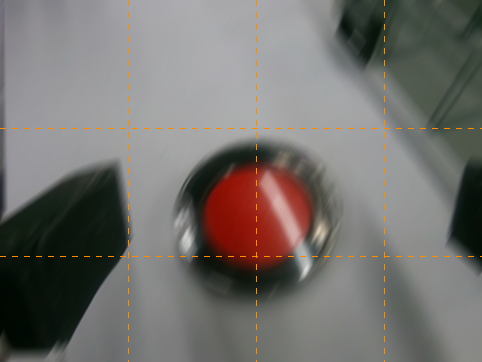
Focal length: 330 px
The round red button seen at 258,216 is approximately 0.040 m in width.
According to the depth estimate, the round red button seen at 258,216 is 0.123 m from the camera.
